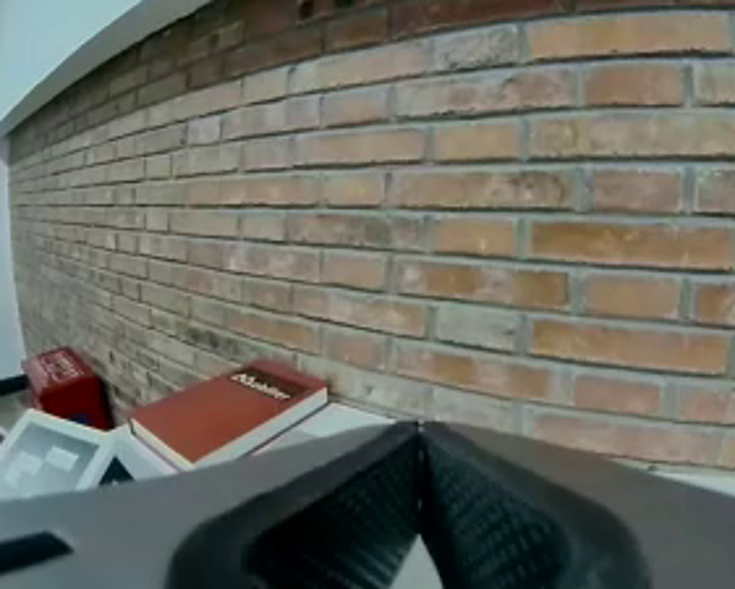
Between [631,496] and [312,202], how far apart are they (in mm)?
554

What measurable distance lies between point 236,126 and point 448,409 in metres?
0.565

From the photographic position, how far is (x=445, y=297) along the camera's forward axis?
48.9 centimetres

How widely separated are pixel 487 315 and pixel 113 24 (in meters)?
0.857

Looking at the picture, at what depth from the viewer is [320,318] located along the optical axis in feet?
2.015

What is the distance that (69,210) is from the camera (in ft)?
3.866

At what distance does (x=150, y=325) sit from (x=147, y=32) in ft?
2.157

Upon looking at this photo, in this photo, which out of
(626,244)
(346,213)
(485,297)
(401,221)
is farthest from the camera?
(346,213)

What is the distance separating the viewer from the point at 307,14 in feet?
1.684

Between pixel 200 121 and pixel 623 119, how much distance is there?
0.713m

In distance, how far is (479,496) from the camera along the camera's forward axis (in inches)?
3.43

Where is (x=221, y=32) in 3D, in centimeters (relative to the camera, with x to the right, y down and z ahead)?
(-29.1, -47.0, 62.5)

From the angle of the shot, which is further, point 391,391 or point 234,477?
point 391,391

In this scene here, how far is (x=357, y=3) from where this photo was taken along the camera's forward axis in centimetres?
46.4

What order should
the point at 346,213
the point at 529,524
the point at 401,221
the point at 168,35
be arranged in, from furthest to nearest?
1. the point at 168,35
2. the point at 346,213
3. the point at 401,221
4. the point at 529,524

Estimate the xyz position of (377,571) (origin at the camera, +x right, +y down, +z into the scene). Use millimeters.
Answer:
(1, 75, 100)

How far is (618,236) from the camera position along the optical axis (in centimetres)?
36.0

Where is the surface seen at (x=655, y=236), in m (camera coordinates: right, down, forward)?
(0.294, -0.049, 0.339)

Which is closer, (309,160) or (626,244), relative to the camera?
(626,244)

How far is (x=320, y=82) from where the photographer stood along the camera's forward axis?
20.67 inches

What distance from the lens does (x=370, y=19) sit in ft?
1.506

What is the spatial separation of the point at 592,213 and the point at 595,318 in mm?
116

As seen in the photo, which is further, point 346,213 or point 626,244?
point 346,213
